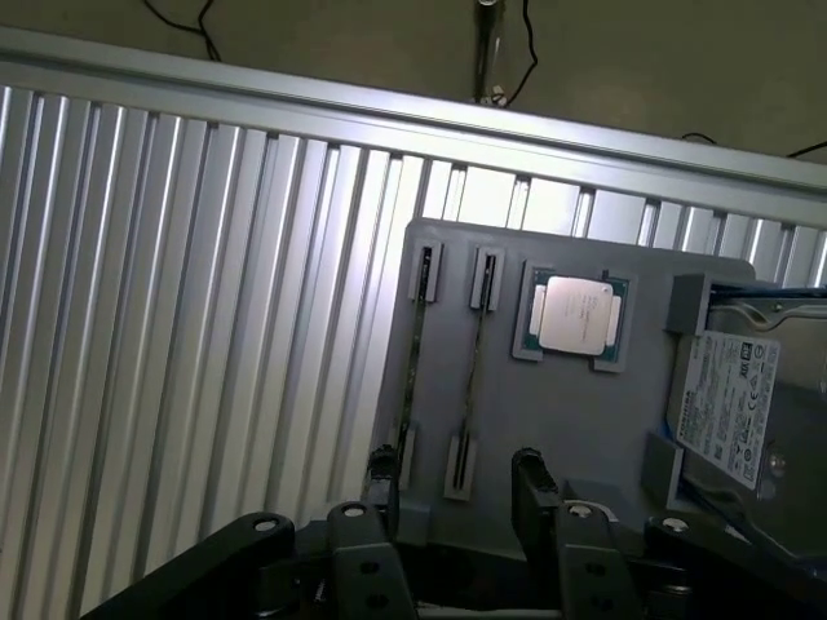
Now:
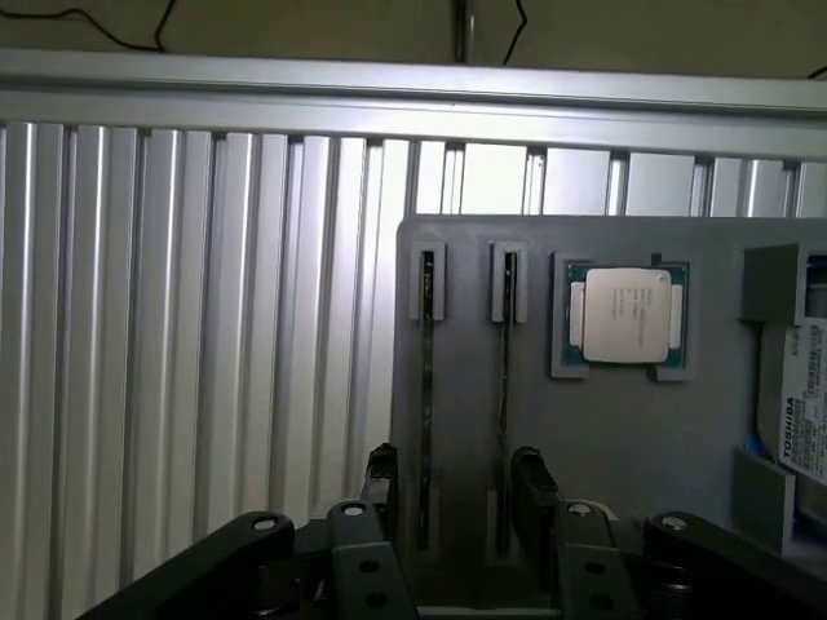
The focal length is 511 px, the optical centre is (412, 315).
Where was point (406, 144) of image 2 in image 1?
[421, 160]
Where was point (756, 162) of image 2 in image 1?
[693, 208]
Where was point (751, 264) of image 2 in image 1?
[677, 287]
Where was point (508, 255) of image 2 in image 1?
[489, 257]
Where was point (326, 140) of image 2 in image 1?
[356, 149]
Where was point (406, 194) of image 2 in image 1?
[416, 200]
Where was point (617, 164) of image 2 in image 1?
[585, 197]
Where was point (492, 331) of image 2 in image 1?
[471, 315]
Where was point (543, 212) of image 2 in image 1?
[522, 228]
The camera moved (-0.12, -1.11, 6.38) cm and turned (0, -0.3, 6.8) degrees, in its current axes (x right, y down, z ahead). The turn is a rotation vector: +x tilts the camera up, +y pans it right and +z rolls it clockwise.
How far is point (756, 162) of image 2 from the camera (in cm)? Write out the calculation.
Same point in image 1: (693, 208)
Lens distortion: small
Without the rotation = (693, 208) rotated by (0, 0.3, -6.8) degrees = (682, 175)
Shift in x = 682 − 756 = -74 px
Pixels from centre = 682 − 412 = 270 px
Depth = (focal length × move right − pixels from centre × move ahead) ÷ shift = (511 × (-0.12) − 270 × 6.38) ÷ (-74) = (-61.32 − 1722.6) ÷ (-74) = -1783.92 ÷ (-74) = 24.1 cm
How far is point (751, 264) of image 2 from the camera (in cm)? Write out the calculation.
Same point in image 1: (677, 287)
Lens distortion: small
Without the rotation = (677, 287) rotated by (0, 0.3, -6.8) degrees = (675, 256)
Shift in x = 675 − 751 = -76 px
Pixels from centre = 675 − 412 = 263 px
Depth = (focal length × move right − pixels from centre × move ahead) ÷ shift = (511 × (-0.12) − 263 × 6.38) ÷ (-76) = (-61.32 − 1677.94) ÷ (-76) = -1739.26 ÷ (-76) = 22.9 cm
